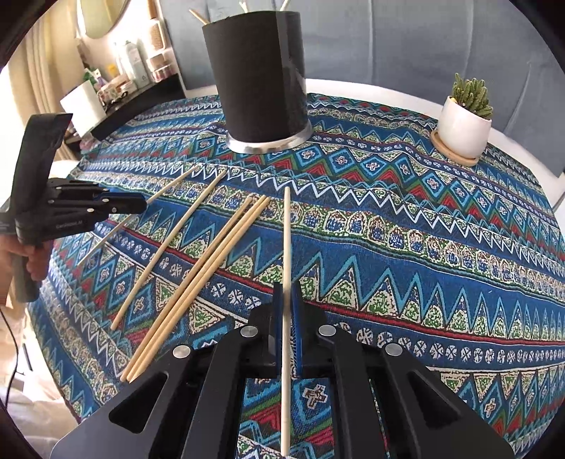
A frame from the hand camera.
**Question:** How far from the camera would you say the spot at pixel (102, 251) is in inches? Use a full sentence.
**Answer:** From the viewpoint of this photo, the spot at pixel (102, 251) is 7.2 in away.

**Question:** How far from the camera would you say the spot at pixel (251, 206) is in inches? Use a full sentence.
**Answer:** From the viewpoint of this photo, the spot at pixel (251, 206) is 7.5 in away.

**Question:** How far from the camera would you say the spot at pixel (266, 239) is in inches? Use a full sentence.
**Answer:** From the viewpoint of this photo, the spot at pixel (266, 239) is 6.6 in away.

**Question:** How far from the camera would you say the spot at pixel (439, 298) is in inches? Use a full sentence.
**Answer:** From the viewpoint of this photo, the spot at pixel (439, 298) is 4.8 in away.

